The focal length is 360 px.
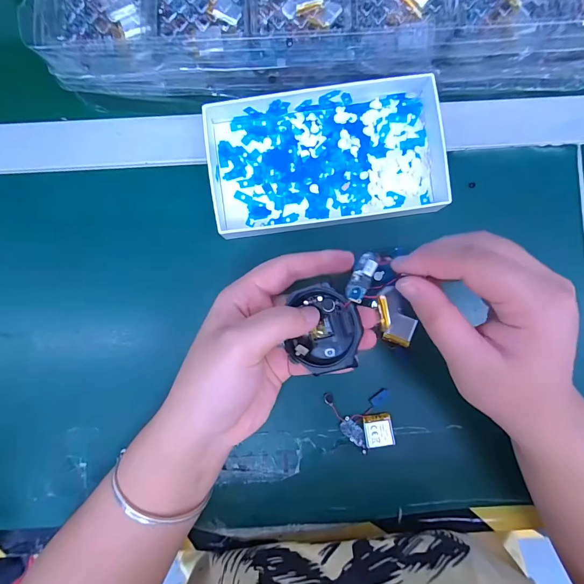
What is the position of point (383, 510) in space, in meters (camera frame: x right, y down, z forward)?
(0.071, 0.168, 0.275)

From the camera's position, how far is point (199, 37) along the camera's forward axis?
255 millimetres

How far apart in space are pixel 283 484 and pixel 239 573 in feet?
0.204

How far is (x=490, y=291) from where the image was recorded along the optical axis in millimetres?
170

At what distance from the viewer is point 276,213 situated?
28.7cm

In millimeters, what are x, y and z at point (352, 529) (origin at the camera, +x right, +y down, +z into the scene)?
(47, 184, 276)

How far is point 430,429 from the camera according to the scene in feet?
0.917

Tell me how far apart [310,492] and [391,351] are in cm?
12.6

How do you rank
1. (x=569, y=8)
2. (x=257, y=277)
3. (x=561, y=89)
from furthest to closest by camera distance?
(x=561, y=89) → (x=569, y=8) → (x=257, y=277)

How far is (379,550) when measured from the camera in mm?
238

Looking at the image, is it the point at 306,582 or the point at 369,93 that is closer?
the point at 306,582

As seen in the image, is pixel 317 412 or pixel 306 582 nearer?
pixel 306 582

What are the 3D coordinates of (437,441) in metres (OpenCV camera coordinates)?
(0.113, 0.116, 0.279)

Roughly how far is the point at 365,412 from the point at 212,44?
0.296 meters

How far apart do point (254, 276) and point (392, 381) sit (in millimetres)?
145

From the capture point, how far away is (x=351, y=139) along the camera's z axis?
28.5 centimetres

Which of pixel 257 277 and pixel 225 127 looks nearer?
pixel 257 277

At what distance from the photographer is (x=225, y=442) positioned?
211mm

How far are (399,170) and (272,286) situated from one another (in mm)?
150

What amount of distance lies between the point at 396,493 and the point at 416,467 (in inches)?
1.02

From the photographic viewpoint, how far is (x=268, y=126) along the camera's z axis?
0.946 feet

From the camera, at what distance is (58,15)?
24.9 centimetres

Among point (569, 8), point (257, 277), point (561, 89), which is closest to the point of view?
point (257, 277)
